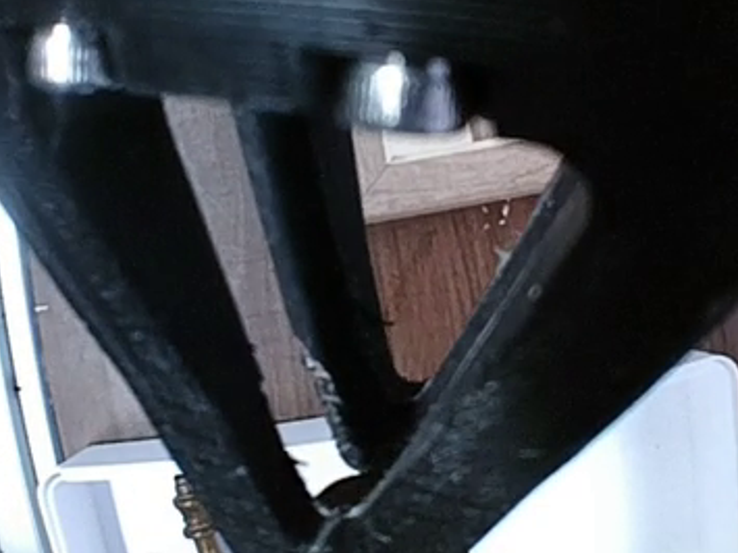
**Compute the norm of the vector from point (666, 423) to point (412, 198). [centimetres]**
14.8 centimetres

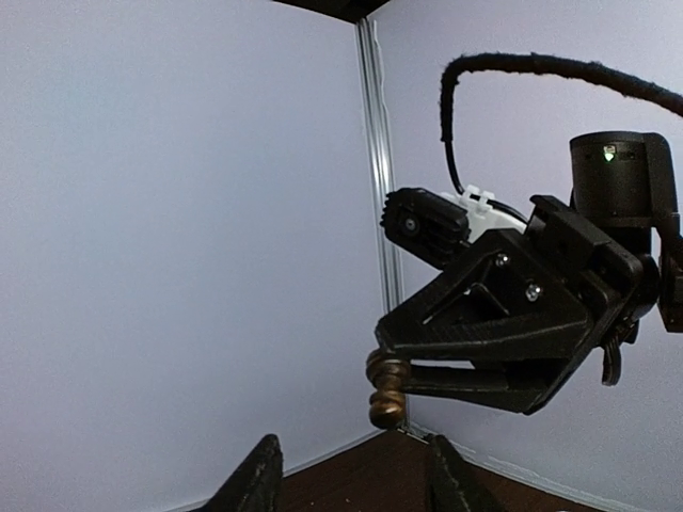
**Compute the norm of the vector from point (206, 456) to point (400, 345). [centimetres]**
58.0 centimetres

